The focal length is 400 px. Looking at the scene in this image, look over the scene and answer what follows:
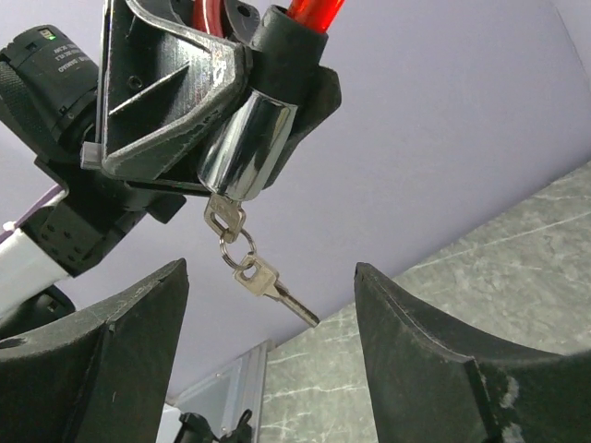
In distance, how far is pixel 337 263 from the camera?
0.762 metres

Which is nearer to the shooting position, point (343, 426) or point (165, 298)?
point (165, 298)

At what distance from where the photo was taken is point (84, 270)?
1.025 ft

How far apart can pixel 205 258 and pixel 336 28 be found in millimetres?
465

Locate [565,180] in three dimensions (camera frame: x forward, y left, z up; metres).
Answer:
(0.650, -0.434, 0.066)

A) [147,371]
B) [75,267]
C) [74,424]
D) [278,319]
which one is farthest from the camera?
[278,319]

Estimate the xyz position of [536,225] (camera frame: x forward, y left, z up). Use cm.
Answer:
(61.5, -36.6, -0.6)

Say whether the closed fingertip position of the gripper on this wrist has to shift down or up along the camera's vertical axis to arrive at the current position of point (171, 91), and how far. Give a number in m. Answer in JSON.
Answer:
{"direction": "up", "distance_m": 0.065}

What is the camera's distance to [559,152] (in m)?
0.672

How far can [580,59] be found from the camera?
612 mm

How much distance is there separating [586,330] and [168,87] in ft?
1.653

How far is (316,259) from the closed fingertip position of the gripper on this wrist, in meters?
0.615

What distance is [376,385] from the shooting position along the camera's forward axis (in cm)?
11.3

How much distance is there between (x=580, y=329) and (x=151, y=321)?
503mm

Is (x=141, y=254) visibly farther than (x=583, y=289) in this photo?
Yes

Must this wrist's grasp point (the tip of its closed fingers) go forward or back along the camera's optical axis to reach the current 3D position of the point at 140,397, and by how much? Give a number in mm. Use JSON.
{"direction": "back", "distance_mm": 48}

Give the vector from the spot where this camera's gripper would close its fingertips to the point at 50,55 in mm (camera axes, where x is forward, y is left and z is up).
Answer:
(90, 141, 120)

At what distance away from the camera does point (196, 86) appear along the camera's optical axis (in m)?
0.131

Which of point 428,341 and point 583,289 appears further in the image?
point 583,289

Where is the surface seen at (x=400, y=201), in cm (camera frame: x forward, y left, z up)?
(71.0, -18.4, 3.5)

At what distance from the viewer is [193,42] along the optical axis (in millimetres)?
132

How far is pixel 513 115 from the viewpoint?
649 millimetres

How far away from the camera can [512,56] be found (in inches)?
24.13

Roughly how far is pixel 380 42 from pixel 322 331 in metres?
0.506

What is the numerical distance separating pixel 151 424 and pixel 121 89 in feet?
0.418

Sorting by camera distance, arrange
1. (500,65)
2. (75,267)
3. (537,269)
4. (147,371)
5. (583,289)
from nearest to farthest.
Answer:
(147,371)
(75,267)
(583,289)
(537,269)
(500,65)

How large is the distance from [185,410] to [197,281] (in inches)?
11.42
